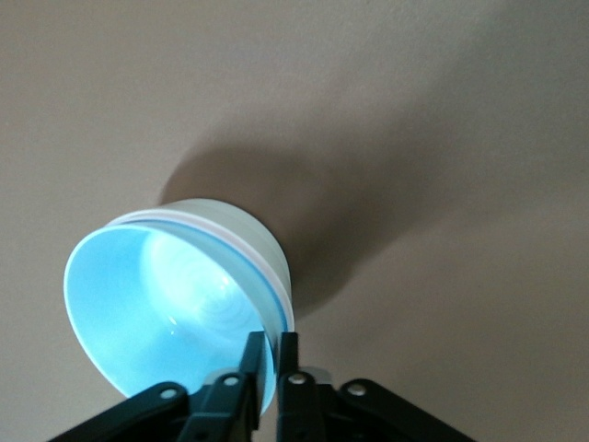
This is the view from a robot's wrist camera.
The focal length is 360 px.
The spot at pixel <511, 304> sits 191 millimetres from the camera.
A straight line from the spot at pixel <511, 304> to the spot at pixel <102, 386> would be 292 millimetres long.
Looking through the camera, the spot at pixel <185, 384> is about 195 millimetres away.
